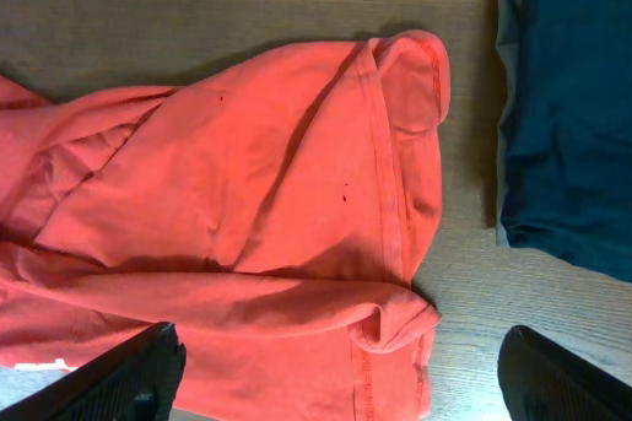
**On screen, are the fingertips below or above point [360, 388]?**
Above

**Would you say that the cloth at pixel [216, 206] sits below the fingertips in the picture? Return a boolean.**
False

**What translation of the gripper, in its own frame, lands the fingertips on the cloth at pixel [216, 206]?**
Left 10.3 cm / down 7.1 cm / forward 22.4 cm

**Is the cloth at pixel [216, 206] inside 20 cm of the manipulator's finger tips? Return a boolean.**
False

